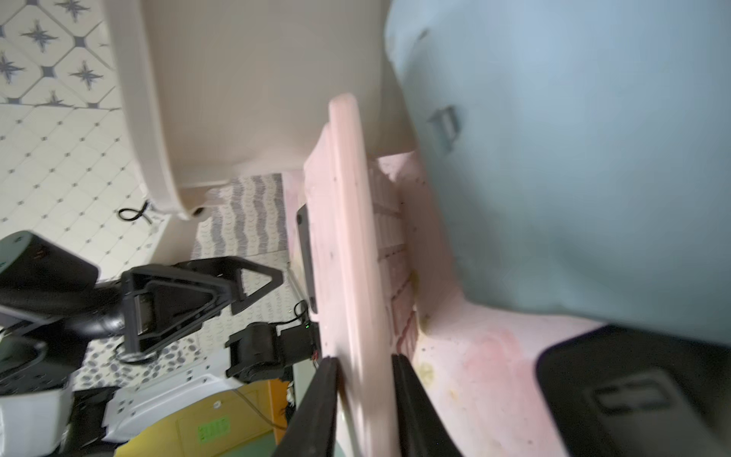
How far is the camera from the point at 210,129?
0.095 meters

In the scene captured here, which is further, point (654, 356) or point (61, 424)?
point (61, 424)

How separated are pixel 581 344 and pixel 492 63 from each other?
0.077 m

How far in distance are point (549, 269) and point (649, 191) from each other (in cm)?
2.5

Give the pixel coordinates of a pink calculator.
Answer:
[348, 236]

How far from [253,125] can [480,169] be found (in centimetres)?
8.5

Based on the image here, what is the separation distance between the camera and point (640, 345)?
2.58 inches

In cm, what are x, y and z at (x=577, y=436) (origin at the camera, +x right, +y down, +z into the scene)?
(5.9, 5.5, 7.0)

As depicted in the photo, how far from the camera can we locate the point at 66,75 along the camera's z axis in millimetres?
513

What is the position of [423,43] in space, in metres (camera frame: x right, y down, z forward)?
(0.020, -0.055, 0.084)

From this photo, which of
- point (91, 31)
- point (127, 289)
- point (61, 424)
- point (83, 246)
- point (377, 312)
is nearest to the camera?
point (377, 312)

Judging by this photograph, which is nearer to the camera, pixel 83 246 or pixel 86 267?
pixel 86 267

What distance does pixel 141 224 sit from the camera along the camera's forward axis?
0.611m

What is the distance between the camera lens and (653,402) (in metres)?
0.064

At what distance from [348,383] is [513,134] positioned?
77mm

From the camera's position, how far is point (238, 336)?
1.525 ft

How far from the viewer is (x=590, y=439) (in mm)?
69

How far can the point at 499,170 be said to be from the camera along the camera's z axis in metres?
0.068
